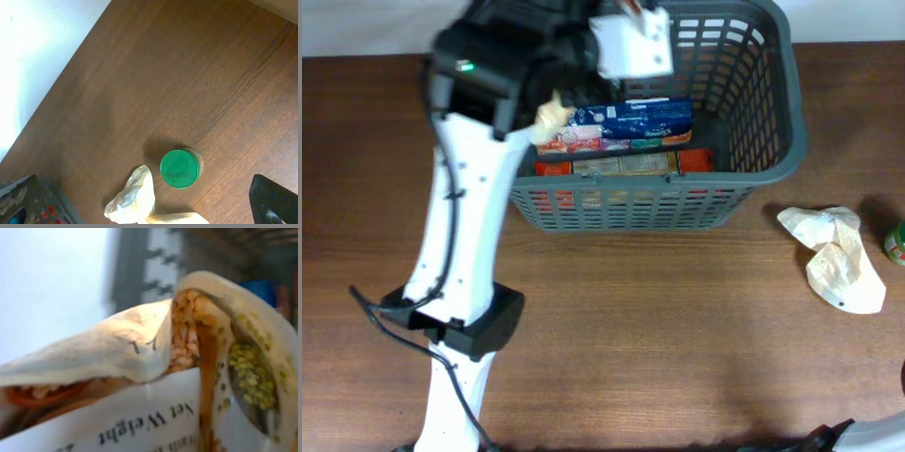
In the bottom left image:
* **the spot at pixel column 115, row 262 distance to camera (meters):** 0.28
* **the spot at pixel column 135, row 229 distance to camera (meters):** 0.28
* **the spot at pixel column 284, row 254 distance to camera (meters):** 0.36
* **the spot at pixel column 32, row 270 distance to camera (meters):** 0.37
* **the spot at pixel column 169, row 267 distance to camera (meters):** 0.30
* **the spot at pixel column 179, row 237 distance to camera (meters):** 0.32
